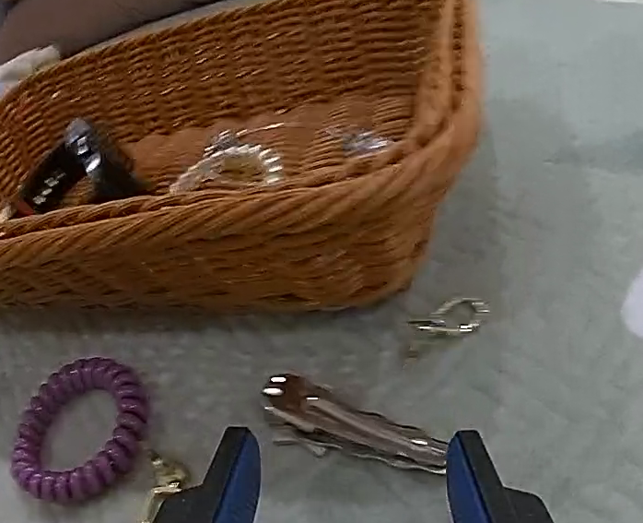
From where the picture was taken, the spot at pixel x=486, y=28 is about 344 millimetres away.
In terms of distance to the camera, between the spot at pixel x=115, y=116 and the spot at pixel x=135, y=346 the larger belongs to the spot at pixel x=115, y=116.
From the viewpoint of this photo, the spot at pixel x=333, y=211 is 123 millimetres away.
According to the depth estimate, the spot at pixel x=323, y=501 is 135 millimetres from the camera.
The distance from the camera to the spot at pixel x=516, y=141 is 231 millimetres.
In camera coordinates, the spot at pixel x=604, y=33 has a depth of 301 millimetres.
